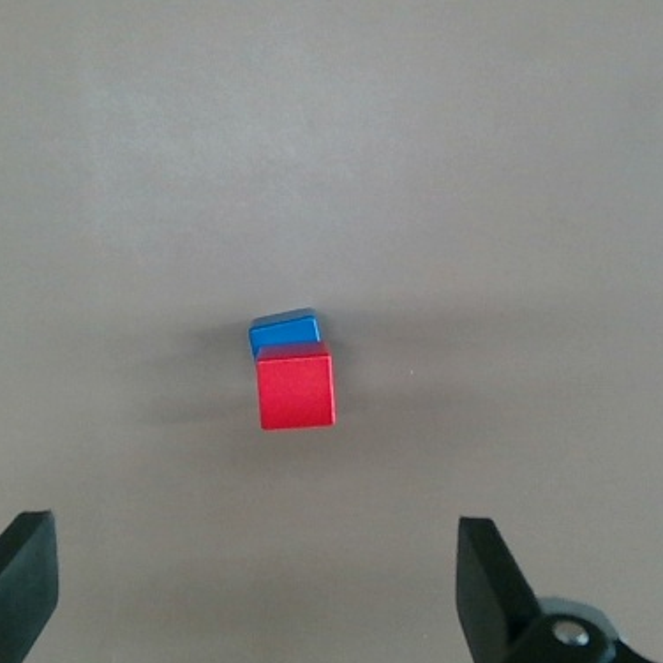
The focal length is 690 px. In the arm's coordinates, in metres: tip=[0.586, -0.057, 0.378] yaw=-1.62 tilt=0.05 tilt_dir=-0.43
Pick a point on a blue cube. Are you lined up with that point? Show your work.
Blue cube: at (284, 328)
Spot straight below the gripper: (280, 333)
Gap right in the picture ≈ 0.004 m
Gap up in the picture ≈ 0.003 m
Picture right, in the arm's axes = (cos(yaw), sin(yaw)) = (cos(-1.62), sin(-1.62)) = (-0.049, -0.999)
Picture up, in the arm's axes = (-sin(yaw), cos(yaw)) = (0.999, -0.049)
Move = gap right × picture right + gap up × picture up = 0.004 × (-0.049, -0.999) + 0.003 × (0.999, -0.049) = (0.003, -0.004) m
Target = tip + move = (0.586, -0.057) + (0.003, -0.004) = (0.589, -0.061) m
Length of the move = √(0.003² + (-0.004)²) = 0.005 m
Lined up (within 0.02 m)? 0.005 < 0.02, so yes
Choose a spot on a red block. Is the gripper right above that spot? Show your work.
Red block: at (298, 388)
Spot straight below the gripper: (280, 333)
Gap right in the picture ≈ 0.012 m
Gap up in the picture ≈ -0.029 m
Picture right, in the arm's axes = (cos(yaw), sin(yaw)) = (cos(-1.62), sin(-1.62)) = (-0.049, -0.999)
Picture up, in the arm's axes = (-sin(yaw), cos(yaw)) = (0.999, -0.049)
Move = gap right × picture right + gap up × picture up = 0.012 × (-0.049, -0.999) + (-0.029) × (0.999, -0.049) = (-0.030, -0.011) m
Target = tip + move = (0.586, -0.057) + (-0.030, -0.011) = (0.556, -0.068) m
Length of the move = √((-0.030)² + (-0.011)²) = 0.032 m
Lined up (within 0.02 m)? 0.032 ≥ 0.02, so no
